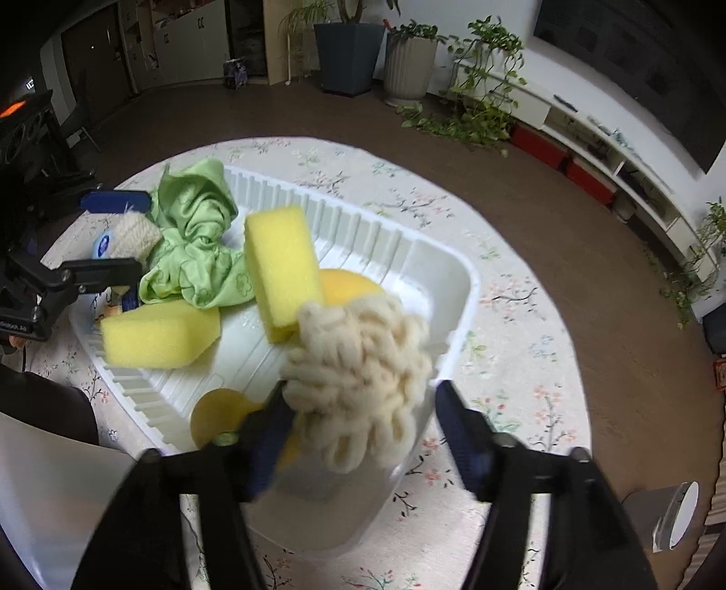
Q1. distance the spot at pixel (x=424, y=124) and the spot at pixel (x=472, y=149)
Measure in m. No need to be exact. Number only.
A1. 0.29

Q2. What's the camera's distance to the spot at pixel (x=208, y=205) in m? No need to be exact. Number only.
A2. 0.13

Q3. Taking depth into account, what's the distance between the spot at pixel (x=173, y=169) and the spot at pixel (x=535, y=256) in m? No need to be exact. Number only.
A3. 1.04

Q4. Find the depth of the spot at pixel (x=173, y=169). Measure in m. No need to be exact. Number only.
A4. 0.25

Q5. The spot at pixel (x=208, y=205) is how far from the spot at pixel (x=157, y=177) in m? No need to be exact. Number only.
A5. 0.23

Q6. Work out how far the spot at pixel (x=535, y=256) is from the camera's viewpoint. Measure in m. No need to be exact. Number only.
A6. 0.85

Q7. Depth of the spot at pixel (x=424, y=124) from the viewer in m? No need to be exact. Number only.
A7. 1.18

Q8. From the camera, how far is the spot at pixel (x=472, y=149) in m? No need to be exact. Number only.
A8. 1.14

